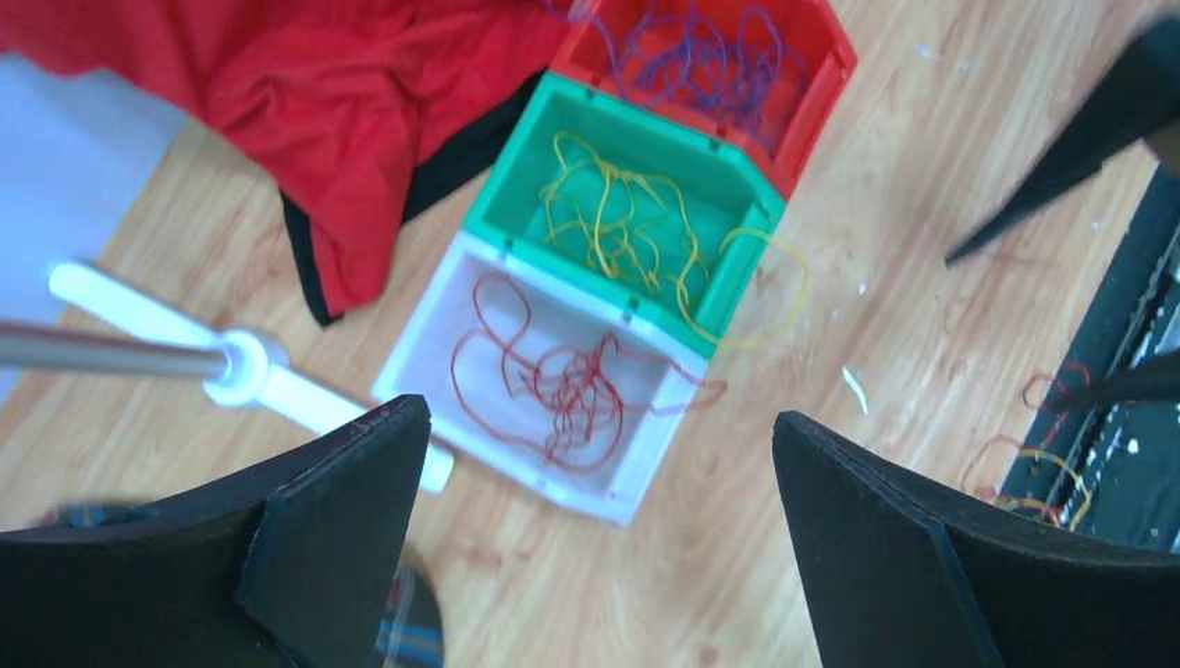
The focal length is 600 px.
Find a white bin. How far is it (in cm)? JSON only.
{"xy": [416, 348], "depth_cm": 38.1}
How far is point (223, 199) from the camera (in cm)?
50.2
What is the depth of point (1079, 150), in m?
0.195
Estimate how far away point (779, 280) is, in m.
0.434
